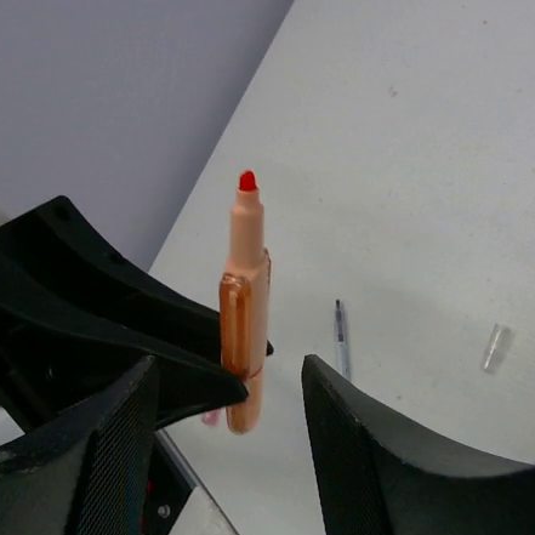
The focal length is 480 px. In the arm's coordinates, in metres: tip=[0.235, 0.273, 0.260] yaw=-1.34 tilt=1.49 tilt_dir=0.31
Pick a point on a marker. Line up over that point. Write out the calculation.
Marker: pixel (246, 302)
Where the gripper would land: (525, 477)
Error right in the image: about 0.008 m (measured parallel to the ground, though from here the point appears left of the landing spot)
Error up in the image: about 0.016 m
Image right, in the arm's axes = (cos(yaw), sin(yaw)) = (cos(-1.34), sin(-1.34)) = (0.229, -0.973)
Image up, in the arm's axes = (-sin(yaw), cos(yaw)) = (0.973, 0.229)
Move = error right * image right + error up * image up = 0.008 * (0.229, -0.973) + 0.016 * (0.973, 0.229) = (0.017, -0.004) m
Goal = tip + move = (0.235, 0.273) + (0.017, -0.004) = (0.252, 0.269) m
Distance to move = sqrt(0.017^2 + (-0.004)^2) = 0.017 m
Lined up before the move (within 0.02 m)? 0.017 < 0.02, so yes
